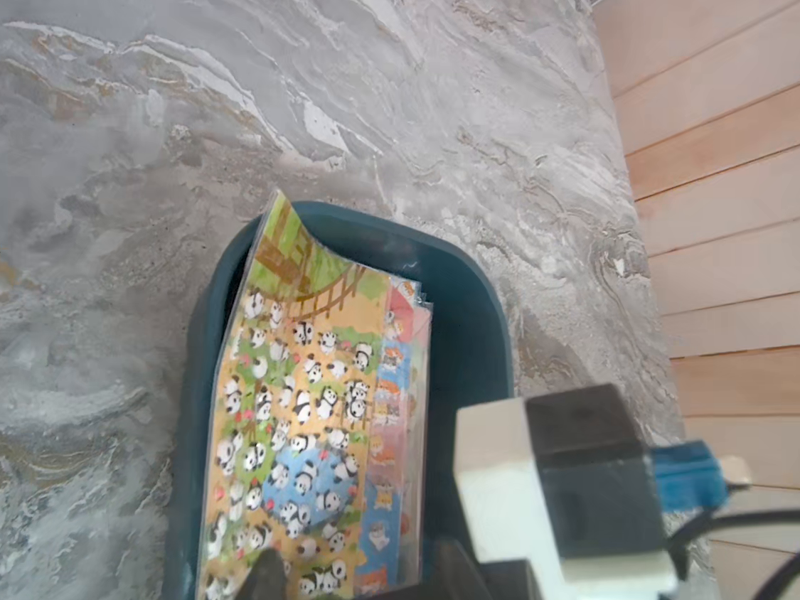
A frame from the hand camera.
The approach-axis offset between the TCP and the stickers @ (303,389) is 10.5 centimetres.
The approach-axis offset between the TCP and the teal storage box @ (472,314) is 15.2 centimetres.
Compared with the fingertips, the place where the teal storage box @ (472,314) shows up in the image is higher.
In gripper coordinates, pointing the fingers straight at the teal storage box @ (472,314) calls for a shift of 5.8 centimetres right and 3.2 centimetres down.
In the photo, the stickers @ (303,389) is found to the left of the gripper.
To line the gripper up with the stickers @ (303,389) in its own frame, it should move 2.5 centimetres left and 4.0 centimetres down.
